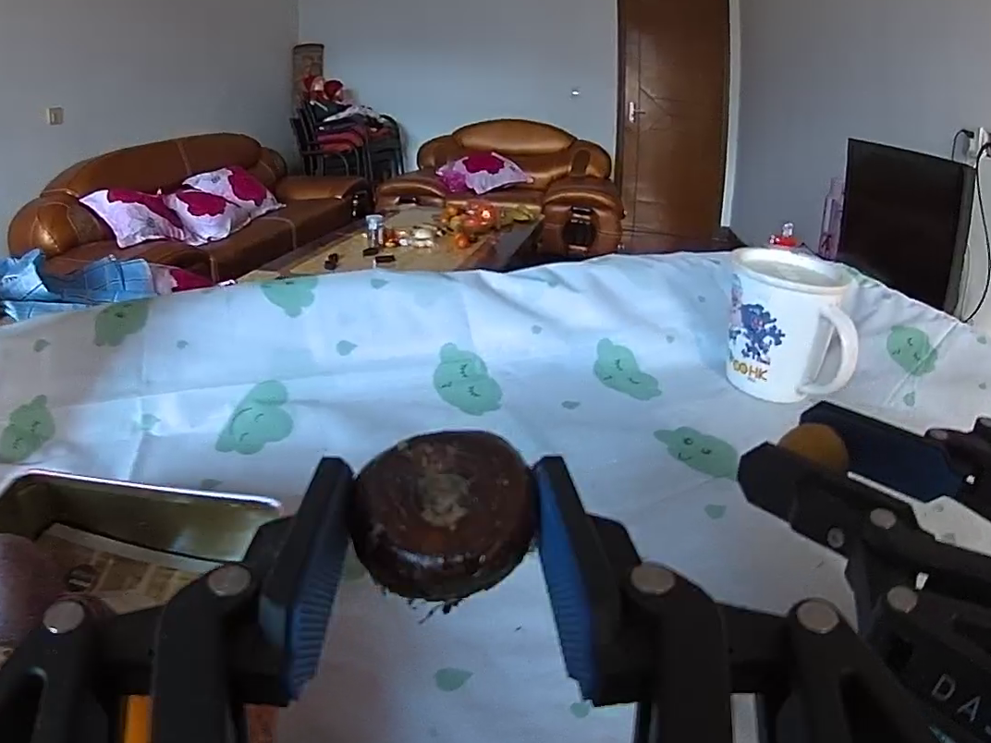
To make the dark television's bounding box enclose the dark brown round fruit at (444, 505) as well, do you extend it on the left or right side?
left

If the photo were rotated 180 degrees, which side of the dark brown round fruit at (444, 505) would the dark television be on, right or left?
left

If the dark television gets picked up only if it is not closer to the camera than the dark brown round fruit at (444, 505), does the dark television get picked up?
yes

If the two were slid sideways, each keeping its distance from the camera, until they overlapped in the picture, which of the dark brown round fruit at (444, 505) or the dark television would be on top?
the dark brown round fruit

